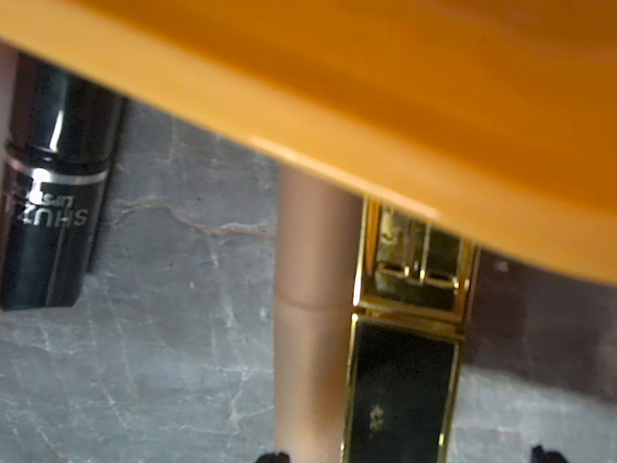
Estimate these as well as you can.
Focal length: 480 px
Prompt: Is the distance from the camera to the spot at (352, 344) greater than the distance to the spot at (22, 264)? Return JSON.
Response: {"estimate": false}

Prompt: Depth-wise, which is further back, the spot at (74, 409) or the beige lipstick at pixel (312, 326)? Return JSON.
Response: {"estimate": "spot at (74, 409)"}

Prompt: What's the camera's distance to the spot at (486, 351) (millimetres)? Return JSON.
Response: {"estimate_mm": 111}

Prompt: Please report the distance between the lens and the black-and-gold lipstick at pixel (401, 399). Report lengths in millimetres. Return JSON.
Response: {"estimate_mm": 98}

Prompt: Is it the spot at (384, 432) or the spot at (27, 455) that's closer to the camera? Return JSON.
Response: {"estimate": "spot at (384, 432)"}

Prompt: Find the distance between the spot at (308, 391) and the camera. Report lengths in millimetres. Return JSON.
Response: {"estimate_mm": 111}

Prompt: Give the 3D distance separating the beige lipstick at pixel (312, 326) and the black-and-gold lipstick at pixel (401, 399). Report lengths in millimetres. Return JSON.
Response: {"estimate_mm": 23}

